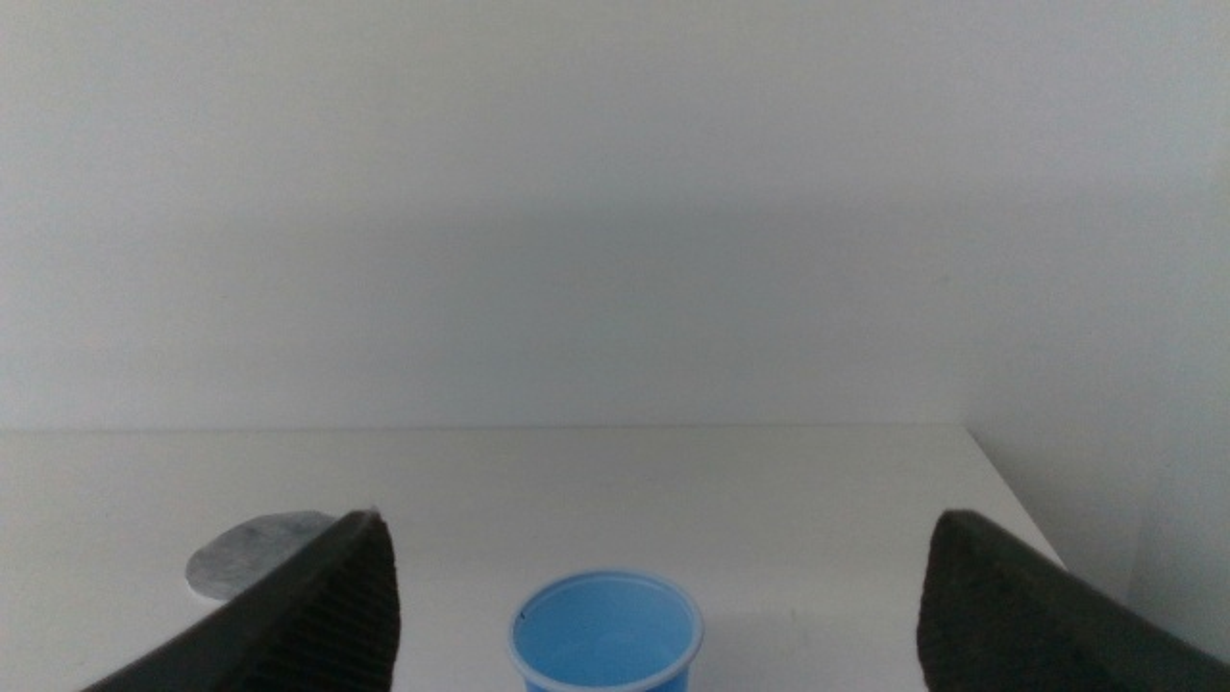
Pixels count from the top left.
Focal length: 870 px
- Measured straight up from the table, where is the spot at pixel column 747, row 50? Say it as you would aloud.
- twenty-seven centimetres
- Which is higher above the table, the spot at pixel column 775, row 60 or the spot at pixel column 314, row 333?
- the spot at pixel column 775, row 60
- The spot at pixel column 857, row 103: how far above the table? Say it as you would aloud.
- twenty-three centimetres
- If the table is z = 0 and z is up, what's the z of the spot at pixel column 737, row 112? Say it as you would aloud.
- twenty-three centimetres
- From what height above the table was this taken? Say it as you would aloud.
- twenty-seven centimetres
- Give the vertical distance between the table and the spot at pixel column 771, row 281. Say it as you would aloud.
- twelve centimetres
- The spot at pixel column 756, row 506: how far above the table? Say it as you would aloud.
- zero centimetres
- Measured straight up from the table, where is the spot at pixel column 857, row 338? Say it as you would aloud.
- seven centimetres
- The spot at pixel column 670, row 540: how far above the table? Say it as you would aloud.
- zero centimetres
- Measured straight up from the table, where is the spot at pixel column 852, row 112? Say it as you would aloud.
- twenty-three centimetres
